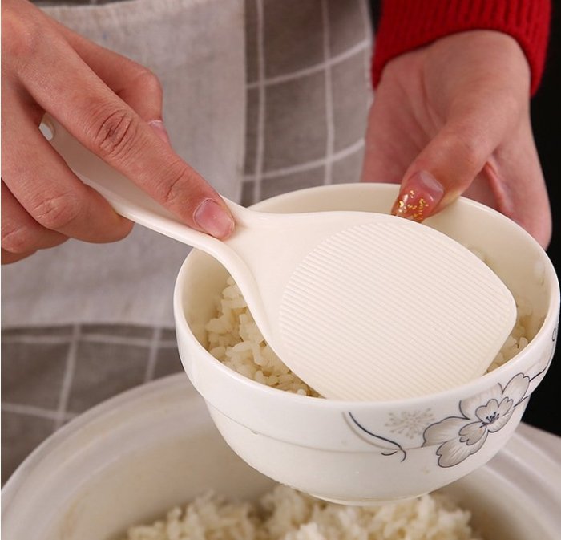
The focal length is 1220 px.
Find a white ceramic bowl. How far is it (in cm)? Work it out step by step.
Position in the image: (376, 428)
Edges: (212, 418), (555, 328)
Apparent size = sqrt((555 - 212)^2 + (418 - 328)^2) = 355 px
Real size: about 11.0 cm
Distance = focal length * real size / apparent size = 1220 * 11.0 / 355 = 37.8 cm
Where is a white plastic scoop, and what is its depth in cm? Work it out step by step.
Position in the image: (345, 289)
Edges: (53, 144), (495, 353)
Apparent size = sqrt((495 - 53)^2 + (353 - 144)^2) = 489 px
Real size: about 15.7 cm
Distance = focal length * real size / apparent size = 1220 * 15.7 / 489 = 39.2 cm
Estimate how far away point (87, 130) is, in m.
0.416
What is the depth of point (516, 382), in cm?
36.9
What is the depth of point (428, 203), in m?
0.435
